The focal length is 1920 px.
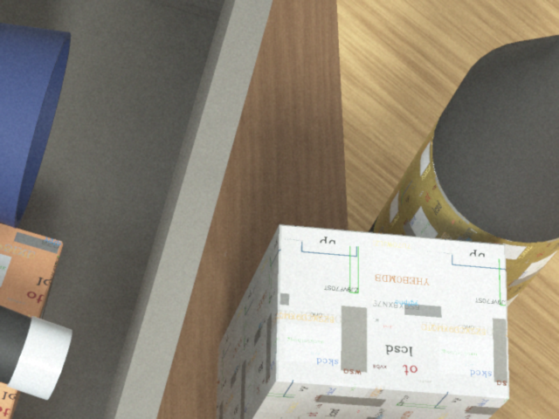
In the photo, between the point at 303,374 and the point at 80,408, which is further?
the point at 80,408

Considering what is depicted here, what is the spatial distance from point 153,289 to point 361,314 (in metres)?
0.11

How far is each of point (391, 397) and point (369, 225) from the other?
20.2 cm

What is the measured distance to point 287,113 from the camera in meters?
0.97

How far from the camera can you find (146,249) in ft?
3.03

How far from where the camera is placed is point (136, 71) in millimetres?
957

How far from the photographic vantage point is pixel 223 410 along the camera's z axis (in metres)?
0.88

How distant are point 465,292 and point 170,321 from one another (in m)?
0.15

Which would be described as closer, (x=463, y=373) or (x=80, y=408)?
(x=463, y=373)

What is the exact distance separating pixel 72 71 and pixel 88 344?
0.14 m

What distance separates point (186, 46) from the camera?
967mm

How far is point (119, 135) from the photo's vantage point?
0.94 metres

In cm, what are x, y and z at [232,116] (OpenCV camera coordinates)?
(-1.7, -3.5, 71.5)

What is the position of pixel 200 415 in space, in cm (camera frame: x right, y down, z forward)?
(-3.7, 9.7, 89.9)

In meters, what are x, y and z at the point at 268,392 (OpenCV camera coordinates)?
(-0.004, 0.072, 0.759)

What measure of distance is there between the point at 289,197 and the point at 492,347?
21.0cm

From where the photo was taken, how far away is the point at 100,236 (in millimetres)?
920

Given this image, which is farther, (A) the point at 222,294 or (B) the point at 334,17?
(B) the point at 334,17

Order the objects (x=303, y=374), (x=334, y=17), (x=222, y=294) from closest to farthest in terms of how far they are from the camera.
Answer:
(x=303, y=374), (x=222, y=294), (x=334, y=17)

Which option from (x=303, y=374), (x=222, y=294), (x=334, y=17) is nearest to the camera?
(x=303, y=374)

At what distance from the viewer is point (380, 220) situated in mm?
895

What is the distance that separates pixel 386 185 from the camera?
96.2 cm

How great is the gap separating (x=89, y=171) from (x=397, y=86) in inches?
6.61
